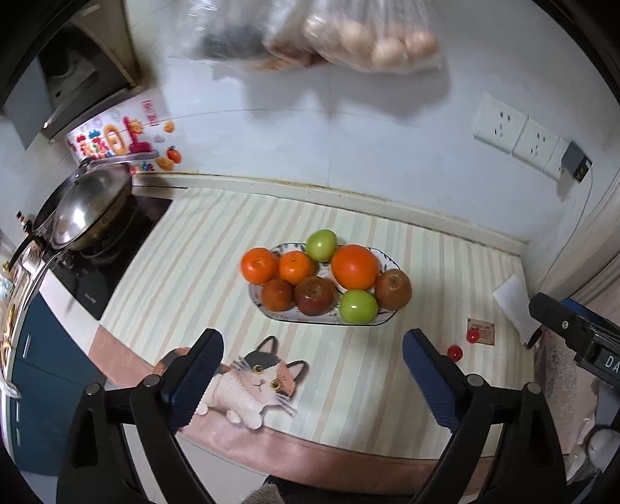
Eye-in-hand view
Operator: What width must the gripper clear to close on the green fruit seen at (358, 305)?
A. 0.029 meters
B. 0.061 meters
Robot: B. 0.061 meters
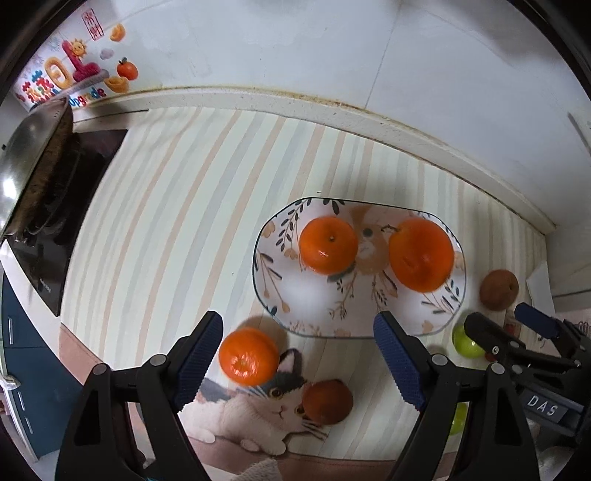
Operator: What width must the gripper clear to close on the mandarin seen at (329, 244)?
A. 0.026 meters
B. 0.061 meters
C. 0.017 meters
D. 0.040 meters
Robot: B. 0.061 meters
